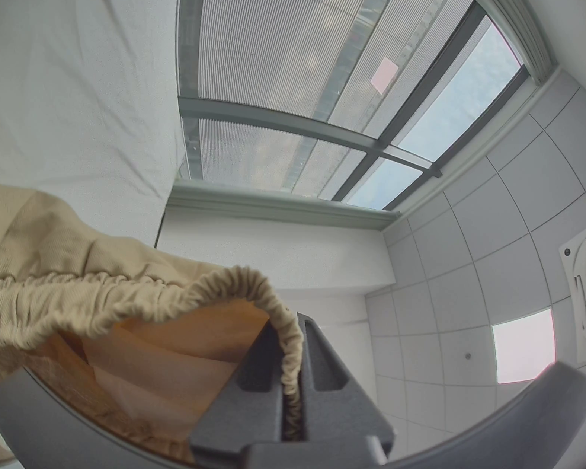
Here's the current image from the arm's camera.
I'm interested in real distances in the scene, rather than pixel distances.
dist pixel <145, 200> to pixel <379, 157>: 1.86 m
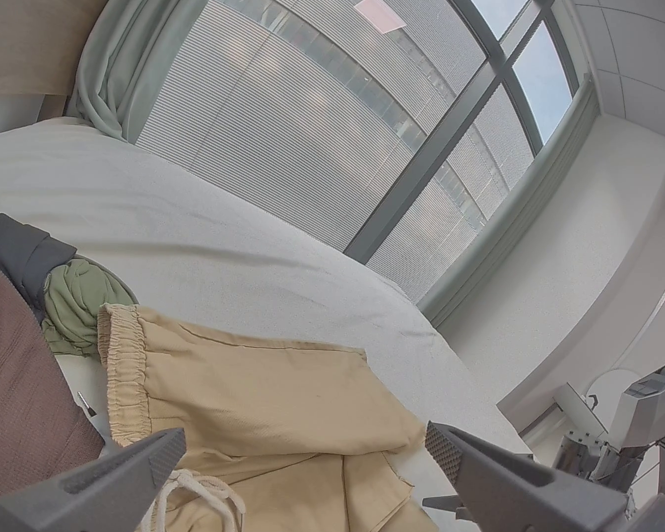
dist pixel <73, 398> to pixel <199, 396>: 0.11 m
